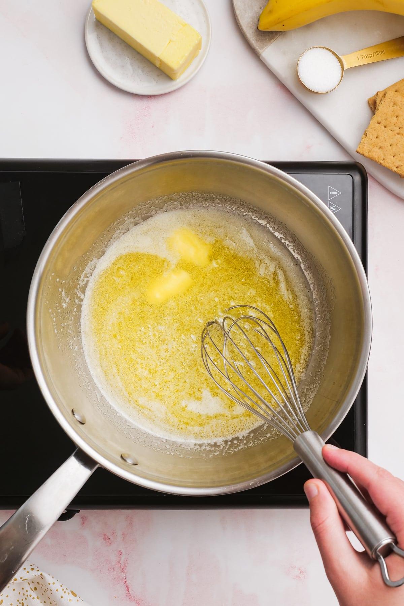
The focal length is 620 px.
So how far away from us is the saucepan rim in this picture? Roughly 33.7 cm.
In this picture, how far from the camera is the whisk wire loop seen at (237, 379)? Roughly 40.5 cm.
Quick check: how far is the saucepan rim seen at (36, 291) from the whisk wire loop seen at (237, 379)? Roughly 14.3 cm.
How far from the camera would you say the unmelted butter chunk seen at (168, 286) is? Roughly 40.5 cm.
Measure how far the spot at (222, 344) and the unmelted butter chunk seen at (168, 286) are from each other. Roughly 5.2 cm.
Where along the depth axis is the spot at (299, 257), counting from the camera? Roughly 41.0 cm.
what is distance between the spot at (299, 257) and the spot at (379, 353) Roughly 9.1 cm.
